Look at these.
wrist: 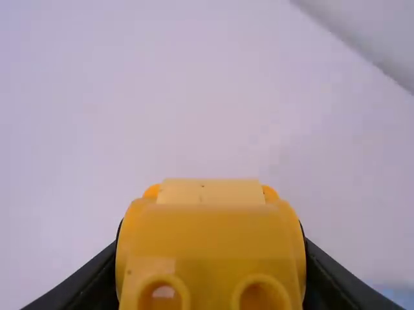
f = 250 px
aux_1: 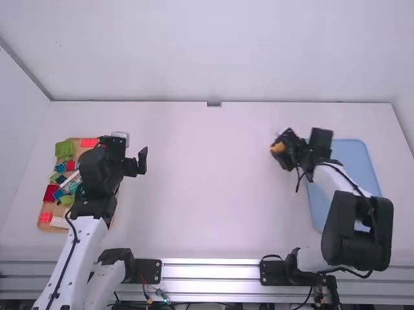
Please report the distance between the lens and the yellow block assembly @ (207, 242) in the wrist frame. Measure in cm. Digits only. 6.2
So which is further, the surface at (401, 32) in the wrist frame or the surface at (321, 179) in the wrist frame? surface at (401, 32) in the wrist frame
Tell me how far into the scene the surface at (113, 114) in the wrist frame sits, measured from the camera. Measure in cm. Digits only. 22.8
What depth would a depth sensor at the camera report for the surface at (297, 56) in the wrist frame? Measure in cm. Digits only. 29.3
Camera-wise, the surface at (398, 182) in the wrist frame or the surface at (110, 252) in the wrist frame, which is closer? surface at (110, 252) in the wrist frame
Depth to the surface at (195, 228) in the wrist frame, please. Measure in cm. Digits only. 6.4
